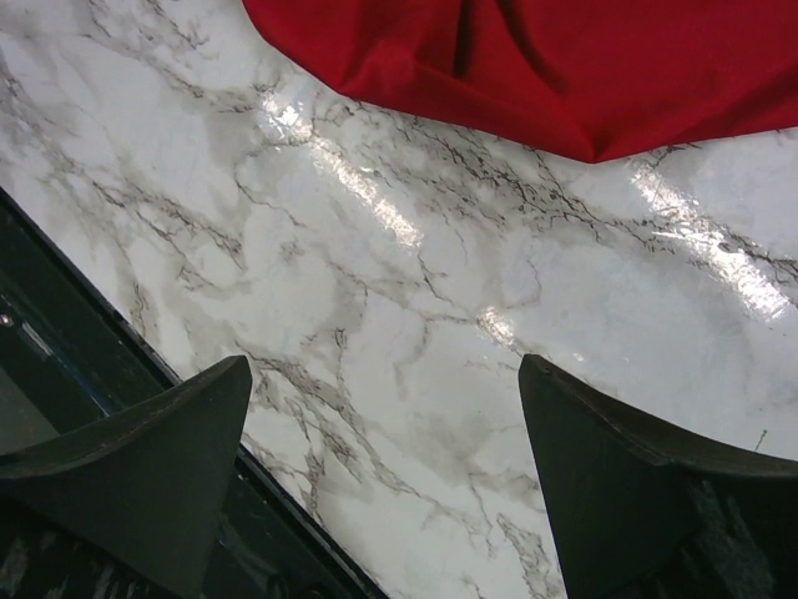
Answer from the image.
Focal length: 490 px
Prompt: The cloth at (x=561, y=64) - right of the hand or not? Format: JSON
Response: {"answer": true}

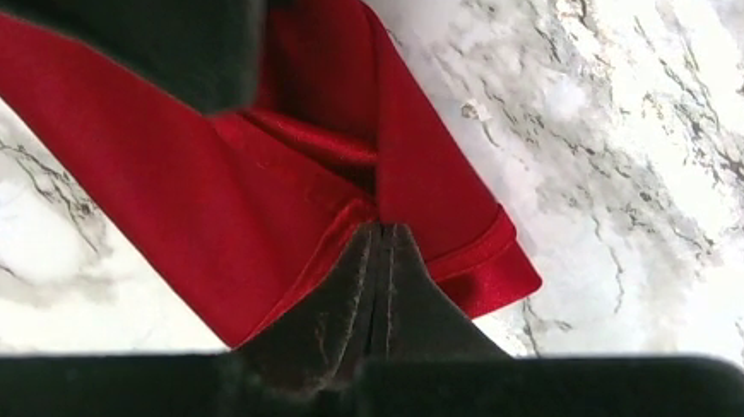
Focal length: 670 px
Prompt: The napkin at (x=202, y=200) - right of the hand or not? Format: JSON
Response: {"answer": false}

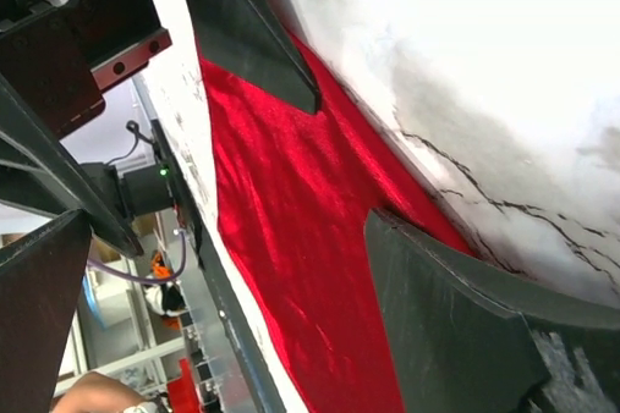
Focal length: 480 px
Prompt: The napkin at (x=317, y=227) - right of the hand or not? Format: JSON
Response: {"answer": true}

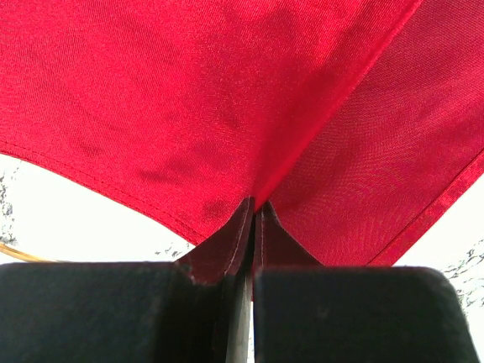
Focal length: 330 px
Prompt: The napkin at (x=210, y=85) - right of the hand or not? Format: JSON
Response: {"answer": false}

